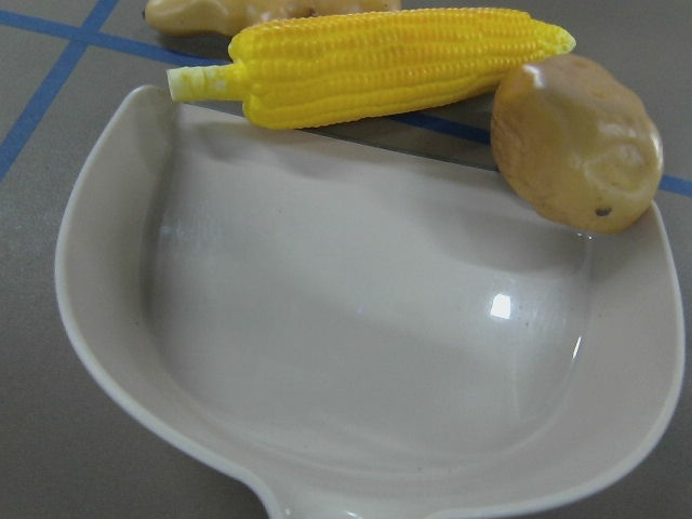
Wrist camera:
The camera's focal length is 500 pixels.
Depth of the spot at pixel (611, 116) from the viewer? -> 20.1 cm.
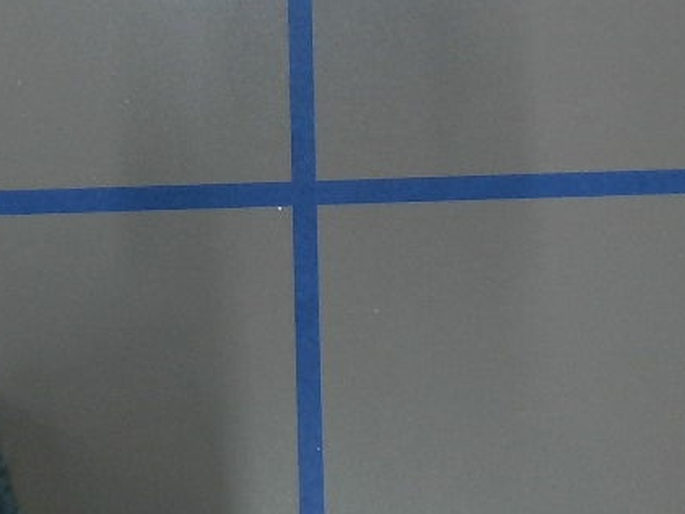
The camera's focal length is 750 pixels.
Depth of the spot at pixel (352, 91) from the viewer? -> 30.8 cm.
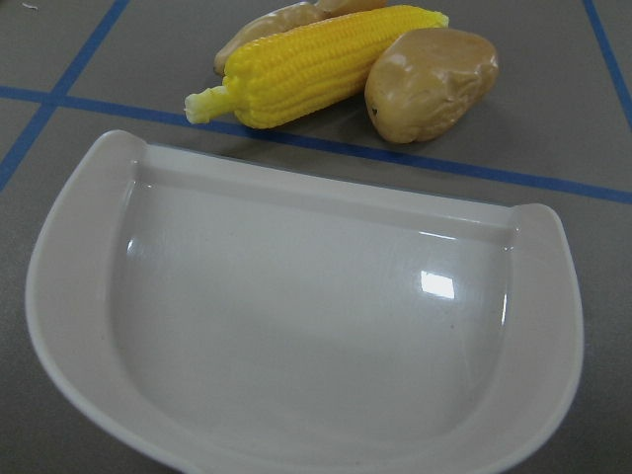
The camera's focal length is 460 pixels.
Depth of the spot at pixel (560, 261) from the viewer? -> 24.5 cm.
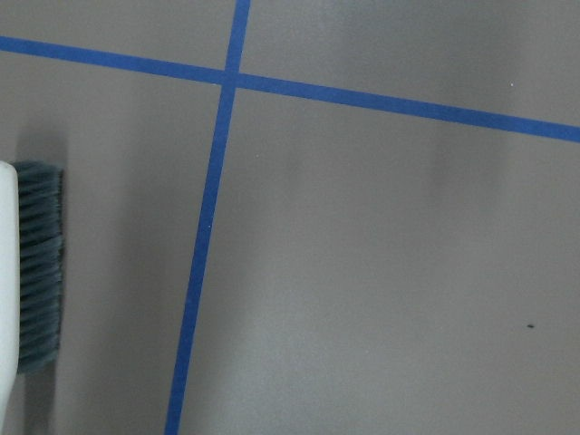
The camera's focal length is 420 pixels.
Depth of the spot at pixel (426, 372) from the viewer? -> 29.1 cm.
